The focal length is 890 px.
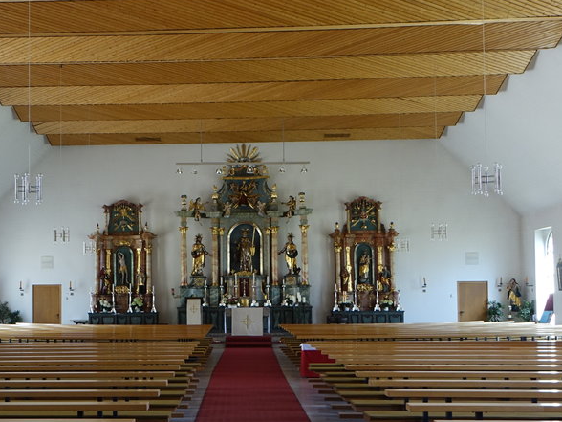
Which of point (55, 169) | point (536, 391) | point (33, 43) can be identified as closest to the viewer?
point (536, 391)

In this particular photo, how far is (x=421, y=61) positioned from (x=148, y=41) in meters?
5.00

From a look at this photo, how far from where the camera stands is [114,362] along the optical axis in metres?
8.30

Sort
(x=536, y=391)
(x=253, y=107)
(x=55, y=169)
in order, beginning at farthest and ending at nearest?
1. (x=55, y=169)
2. (x=253, y=107)
3. (x=536, y=391)

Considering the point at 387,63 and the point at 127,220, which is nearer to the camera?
the point at 387,63

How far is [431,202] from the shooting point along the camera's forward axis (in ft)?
77.4

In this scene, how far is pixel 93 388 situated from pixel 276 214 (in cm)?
1721

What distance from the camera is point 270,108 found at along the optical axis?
64.1 ft

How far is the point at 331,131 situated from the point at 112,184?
228 inches

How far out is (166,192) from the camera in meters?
23.3

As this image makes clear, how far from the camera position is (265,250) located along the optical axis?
2317cm

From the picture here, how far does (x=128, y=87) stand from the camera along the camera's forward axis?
17775mm

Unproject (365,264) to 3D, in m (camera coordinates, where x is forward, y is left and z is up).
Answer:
(23.11, -2.11, -1.37)

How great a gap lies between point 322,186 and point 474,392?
17.9 metres

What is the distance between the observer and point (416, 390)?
5.99 meters

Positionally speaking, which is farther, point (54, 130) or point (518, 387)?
point (54, 130)

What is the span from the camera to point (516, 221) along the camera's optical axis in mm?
23689

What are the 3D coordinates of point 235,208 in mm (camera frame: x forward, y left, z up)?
(22981, 1180, 70)

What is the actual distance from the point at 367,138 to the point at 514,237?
4498 millimetres

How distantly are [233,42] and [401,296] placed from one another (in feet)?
34.8

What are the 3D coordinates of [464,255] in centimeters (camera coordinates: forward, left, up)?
(2347, -460, -114)

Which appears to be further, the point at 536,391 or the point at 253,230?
the point at 253,230

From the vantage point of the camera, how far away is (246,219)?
23.1 metres
